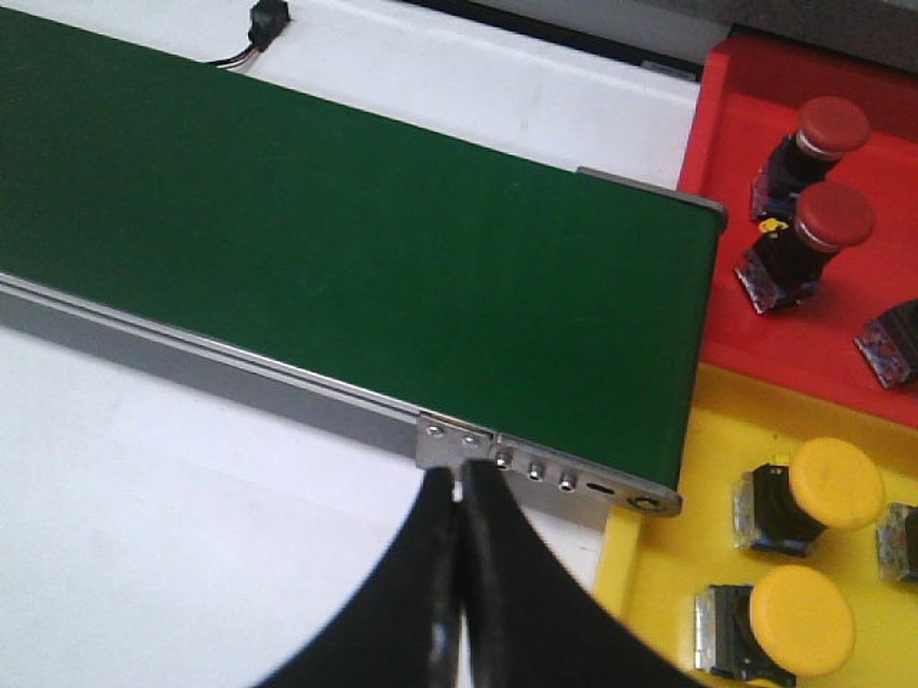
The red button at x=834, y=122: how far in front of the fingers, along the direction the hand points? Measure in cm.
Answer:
29.6 cm
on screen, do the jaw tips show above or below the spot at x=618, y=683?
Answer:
above
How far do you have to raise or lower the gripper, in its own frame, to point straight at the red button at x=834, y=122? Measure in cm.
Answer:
4.0 cm up
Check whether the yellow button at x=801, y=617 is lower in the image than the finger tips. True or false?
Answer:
true
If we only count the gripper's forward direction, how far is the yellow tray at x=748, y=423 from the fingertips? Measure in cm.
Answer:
23.6 cm
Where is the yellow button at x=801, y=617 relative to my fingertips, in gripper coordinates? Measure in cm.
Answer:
12.2 cm to the right, 11.9 cm down, 10.9 cm forward
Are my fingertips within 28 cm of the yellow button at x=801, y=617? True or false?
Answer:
true
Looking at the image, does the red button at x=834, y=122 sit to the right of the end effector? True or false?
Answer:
true
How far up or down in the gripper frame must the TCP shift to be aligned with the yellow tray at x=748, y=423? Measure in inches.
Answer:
4.2 in down
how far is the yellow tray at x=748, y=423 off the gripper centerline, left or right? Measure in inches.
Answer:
5.9 in to the right
